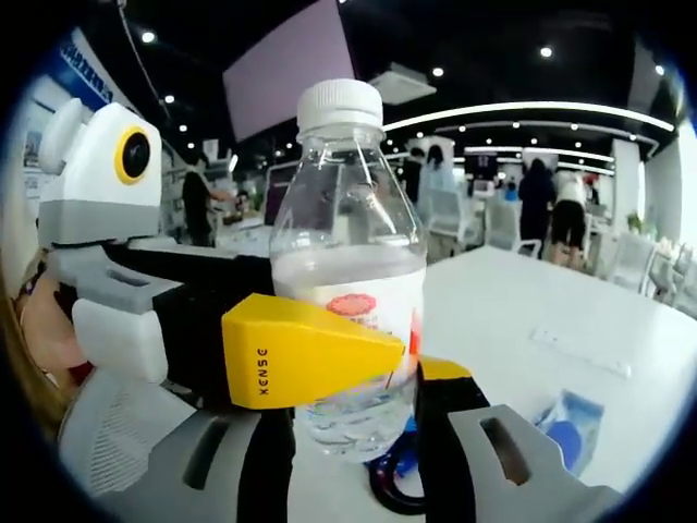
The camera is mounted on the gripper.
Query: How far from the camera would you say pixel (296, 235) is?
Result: approximately 7.1 centimeters
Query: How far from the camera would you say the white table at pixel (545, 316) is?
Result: approximately 42.2 centimeters
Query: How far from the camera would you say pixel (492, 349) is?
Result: approximately 36.4 centimeters
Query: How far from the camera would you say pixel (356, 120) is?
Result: approximately 6.6 centimeters
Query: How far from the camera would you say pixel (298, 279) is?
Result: approximately 6.9 centimeters
